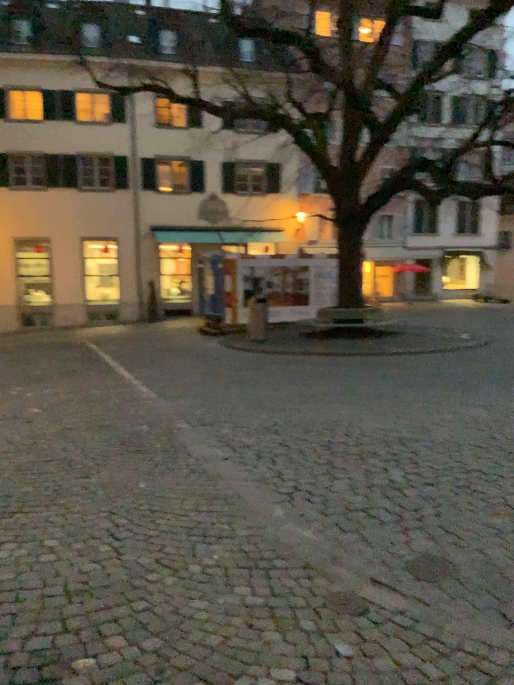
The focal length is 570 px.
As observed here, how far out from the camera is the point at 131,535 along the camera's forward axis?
11.3 ft

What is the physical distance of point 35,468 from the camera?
15.3ft

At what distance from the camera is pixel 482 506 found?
3.88 meters

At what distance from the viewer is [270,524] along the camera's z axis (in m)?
3.70

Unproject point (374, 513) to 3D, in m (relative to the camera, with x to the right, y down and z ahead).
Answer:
(0.80, 1.20, 3.83)

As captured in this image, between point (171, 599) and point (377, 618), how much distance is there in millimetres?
981

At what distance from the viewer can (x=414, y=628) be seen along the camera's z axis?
2607 millimetres

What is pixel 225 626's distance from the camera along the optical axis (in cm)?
254

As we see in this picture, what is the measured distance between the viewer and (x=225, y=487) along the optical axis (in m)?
4.36

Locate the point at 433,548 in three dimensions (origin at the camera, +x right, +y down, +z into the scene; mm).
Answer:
(1040, 1249, 3334)

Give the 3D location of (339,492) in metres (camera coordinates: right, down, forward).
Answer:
(0.62, 1.16, 4.22)

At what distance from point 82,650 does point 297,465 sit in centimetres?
272

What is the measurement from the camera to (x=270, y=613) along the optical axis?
2.68 m

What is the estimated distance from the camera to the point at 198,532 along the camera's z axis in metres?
3.54
